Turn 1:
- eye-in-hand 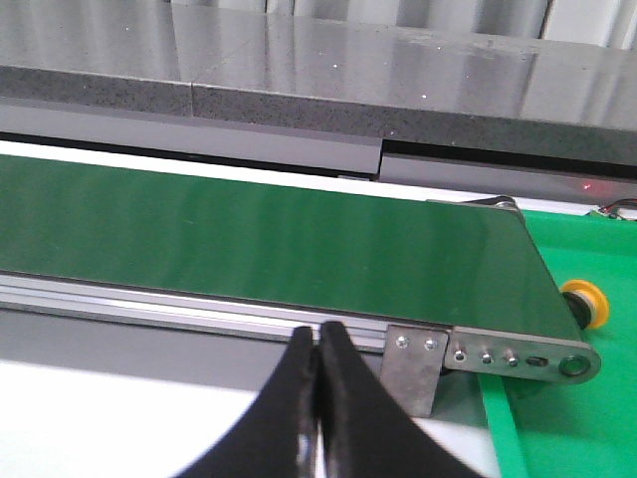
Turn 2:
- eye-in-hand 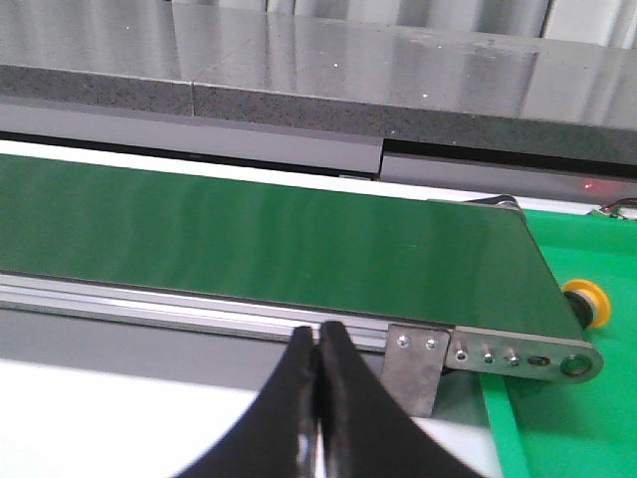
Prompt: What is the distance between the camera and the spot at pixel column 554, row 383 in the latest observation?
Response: 0.329 m

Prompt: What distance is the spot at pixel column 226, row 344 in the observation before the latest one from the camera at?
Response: 0.318 m

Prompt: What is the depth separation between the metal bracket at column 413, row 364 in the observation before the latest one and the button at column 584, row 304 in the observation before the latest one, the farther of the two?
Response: 0.076 m

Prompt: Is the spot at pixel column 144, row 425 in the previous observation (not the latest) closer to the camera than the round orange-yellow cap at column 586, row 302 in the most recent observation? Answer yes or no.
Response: Yes

